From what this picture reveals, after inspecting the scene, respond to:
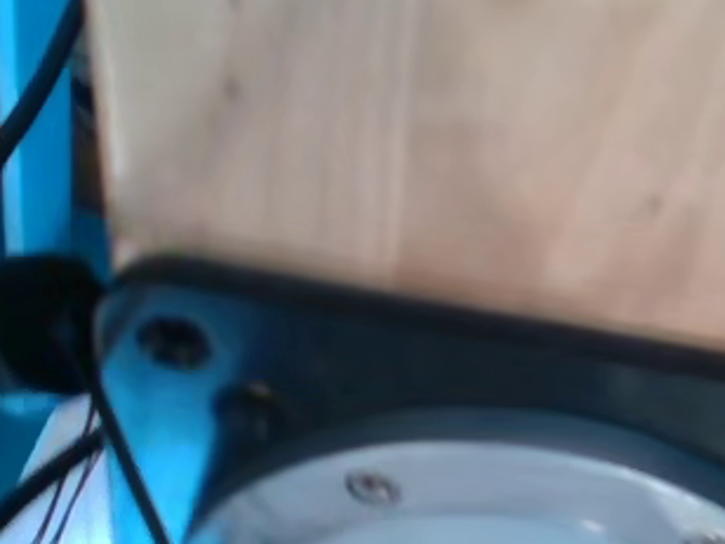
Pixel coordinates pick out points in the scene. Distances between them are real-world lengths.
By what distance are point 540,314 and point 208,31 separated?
63 millimetres

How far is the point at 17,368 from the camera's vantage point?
0.228 metres

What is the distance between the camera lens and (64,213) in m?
1.198

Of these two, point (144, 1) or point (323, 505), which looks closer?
point (144, 1)

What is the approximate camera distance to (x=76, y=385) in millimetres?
231

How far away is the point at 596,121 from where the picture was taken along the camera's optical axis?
188 mm

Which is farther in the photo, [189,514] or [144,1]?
[189,514]

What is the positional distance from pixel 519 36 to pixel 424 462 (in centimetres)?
6.8

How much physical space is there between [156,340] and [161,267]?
0.012 m

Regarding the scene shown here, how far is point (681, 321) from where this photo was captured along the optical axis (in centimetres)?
20.8

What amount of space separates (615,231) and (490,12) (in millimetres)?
38

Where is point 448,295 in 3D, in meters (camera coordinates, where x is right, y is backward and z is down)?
(0.013, -0.213, 0.003)

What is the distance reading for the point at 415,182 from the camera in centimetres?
20.0

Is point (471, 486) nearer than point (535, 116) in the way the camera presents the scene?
No

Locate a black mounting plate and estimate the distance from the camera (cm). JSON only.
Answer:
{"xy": [542, 406], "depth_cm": 21.5}

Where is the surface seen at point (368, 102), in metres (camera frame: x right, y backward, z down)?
(0.001, -0.193, -0.023)

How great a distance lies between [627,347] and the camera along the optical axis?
8.29 inches

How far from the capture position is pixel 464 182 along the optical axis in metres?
0.199
